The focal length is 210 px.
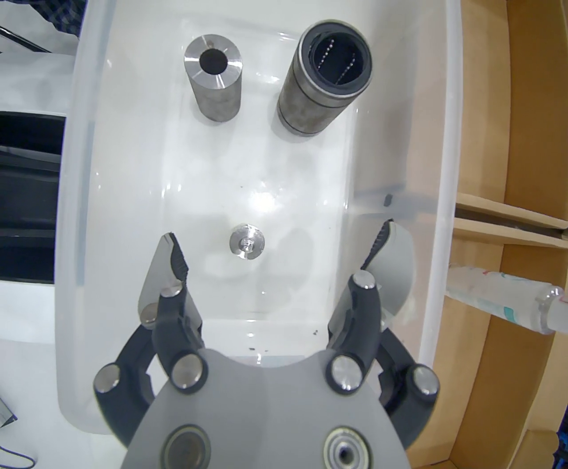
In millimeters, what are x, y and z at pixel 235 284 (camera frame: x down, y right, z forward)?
(55, -37, 199)

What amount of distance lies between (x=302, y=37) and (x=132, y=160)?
6.31 inches

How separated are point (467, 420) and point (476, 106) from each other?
40.3 centimetres

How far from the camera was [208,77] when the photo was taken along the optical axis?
13.5 cm

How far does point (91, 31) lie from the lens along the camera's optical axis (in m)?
0.082

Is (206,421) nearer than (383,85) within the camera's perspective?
Yes

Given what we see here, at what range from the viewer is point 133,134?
176mm

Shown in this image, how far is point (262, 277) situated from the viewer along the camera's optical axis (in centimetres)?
20.2

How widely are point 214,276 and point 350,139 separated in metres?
0.185

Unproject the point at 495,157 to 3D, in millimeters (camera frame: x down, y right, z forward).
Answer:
(-83, 267, 232)

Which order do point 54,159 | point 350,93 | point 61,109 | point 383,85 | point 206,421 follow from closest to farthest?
point 206,421 < point 350,93 < point 383,85 < point 61,109 < point 54,159

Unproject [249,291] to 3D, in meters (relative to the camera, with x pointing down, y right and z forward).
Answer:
(0.062, -0.025, 0.201)

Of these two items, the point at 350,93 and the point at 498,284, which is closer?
the point at 350,93

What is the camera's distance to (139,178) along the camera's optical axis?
179 millimetres

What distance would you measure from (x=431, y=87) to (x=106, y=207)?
25.7cm

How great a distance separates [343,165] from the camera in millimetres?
206

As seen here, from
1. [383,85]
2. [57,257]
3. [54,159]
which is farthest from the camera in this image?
[54,159]

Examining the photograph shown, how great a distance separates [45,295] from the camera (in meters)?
0.355

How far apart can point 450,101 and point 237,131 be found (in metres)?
0.157

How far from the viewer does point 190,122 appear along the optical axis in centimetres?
18.3

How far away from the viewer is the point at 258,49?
0.187m

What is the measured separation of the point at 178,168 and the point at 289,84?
11.3 cm
